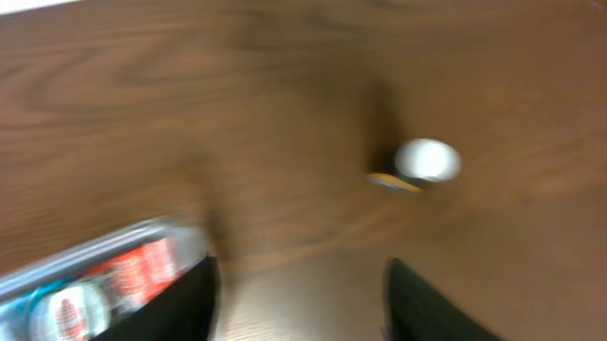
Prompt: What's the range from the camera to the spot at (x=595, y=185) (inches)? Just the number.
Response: 14.1

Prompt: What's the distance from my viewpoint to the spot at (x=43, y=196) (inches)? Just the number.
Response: 12.9

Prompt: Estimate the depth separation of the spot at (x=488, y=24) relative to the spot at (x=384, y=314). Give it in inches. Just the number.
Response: 2.0

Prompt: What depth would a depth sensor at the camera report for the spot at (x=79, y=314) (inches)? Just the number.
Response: 11.0

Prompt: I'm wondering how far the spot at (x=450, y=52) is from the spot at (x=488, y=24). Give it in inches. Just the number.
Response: 2.5

